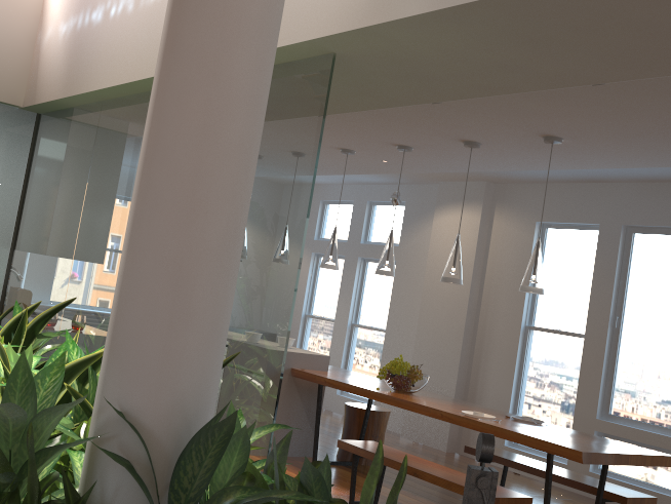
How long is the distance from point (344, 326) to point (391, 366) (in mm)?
4126

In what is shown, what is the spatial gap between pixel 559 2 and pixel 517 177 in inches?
236

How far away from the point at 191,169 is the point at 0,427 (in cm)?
83

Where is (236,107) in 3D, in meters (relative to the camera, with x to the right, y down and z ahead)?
(-0.27, -0.39, 2.45)

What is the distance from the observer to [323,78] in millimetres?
3610

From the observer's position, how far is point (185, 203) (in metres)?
2.41

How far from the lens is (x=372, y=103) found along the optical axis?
14.4 feet

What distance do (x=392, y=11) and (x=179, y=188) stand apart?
43.6 inches

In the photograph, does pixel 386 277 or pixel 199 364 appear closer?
pixel 199 364

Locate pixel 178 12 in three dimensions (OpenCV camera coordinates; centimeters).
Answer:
(-43, -66, 248)

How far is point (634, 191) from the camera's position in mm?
7833

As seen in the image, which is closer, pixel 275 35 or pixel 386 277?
pixel 275 35

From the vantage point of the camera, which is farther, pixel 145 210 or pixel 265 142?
pixel 265 142

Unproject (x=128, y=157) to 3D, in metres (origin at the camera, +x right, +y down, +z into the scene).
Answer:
(-1.15, -0.53, 5.05)

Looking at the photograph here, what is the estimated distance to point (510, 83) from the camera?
3621 millimetres

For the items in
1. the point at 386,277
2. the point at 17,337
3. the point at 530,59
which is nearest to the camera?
the point at 530,59

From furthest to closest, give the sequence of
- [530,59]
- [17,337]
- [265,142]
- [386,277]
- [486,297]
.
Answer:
[386,277]
[486,297]
[17,337]
[265,142]
[530,59]

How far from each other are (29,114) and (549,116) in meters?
3.63

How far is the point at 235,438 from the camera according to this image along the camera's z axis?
2.66 meters

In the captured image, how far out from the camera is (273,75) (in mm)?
3929

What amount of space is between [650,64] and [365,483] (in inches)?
66.8

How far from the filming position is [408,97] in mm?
4133

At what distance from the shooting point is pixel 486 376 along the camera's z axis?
8.87 m
